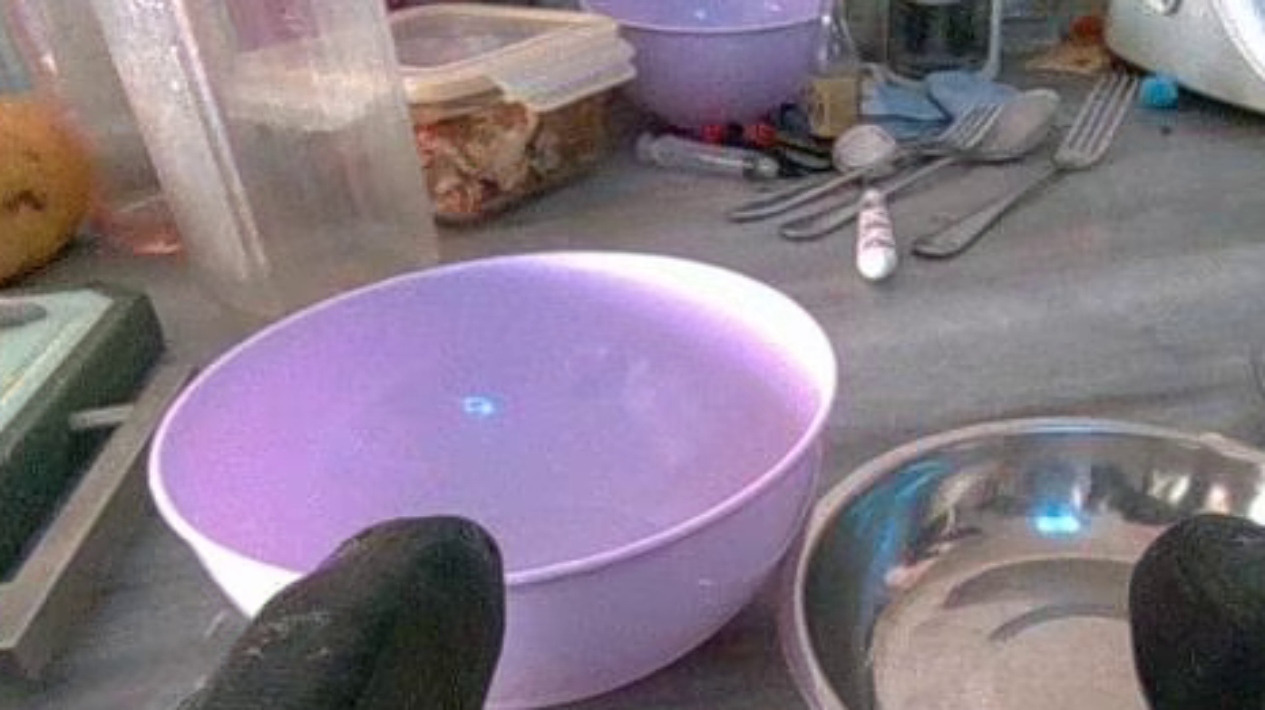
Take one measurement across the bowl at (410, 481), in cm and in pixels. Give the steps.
Actual size ~ 12.5 cm
Edges: (150, 481), (814, 481)
Size in the image = 814 - 150 = 664 px
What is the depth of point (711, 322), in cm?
26.7
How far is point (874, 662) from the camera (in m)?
0.228
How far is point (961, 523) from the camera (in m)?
0.256
